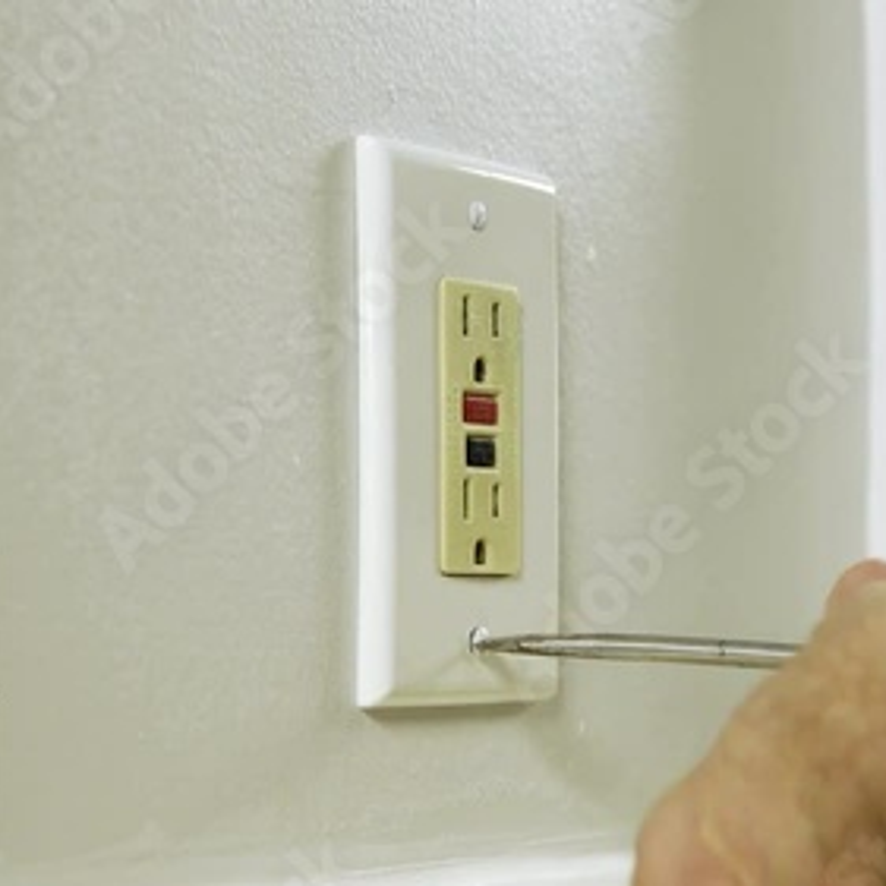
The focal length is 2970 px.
Determine whether the white outlet cover plate located at (405, 424) is located at a distance greater than 30 centimetres from the camera. Reply YES or NO. -> YES.
How far from the camera would you say the beige electrical outlet located at (480, 430) is? -> Approx. 67.8 centimetres.
Estimate the distance between the camera and the spot at (367, 64). -> Approx. 66.4 centimetres.
Tell me if the screwdriver is beyond 100 centimetres from the camera. Reply YES or NO. -> NO.
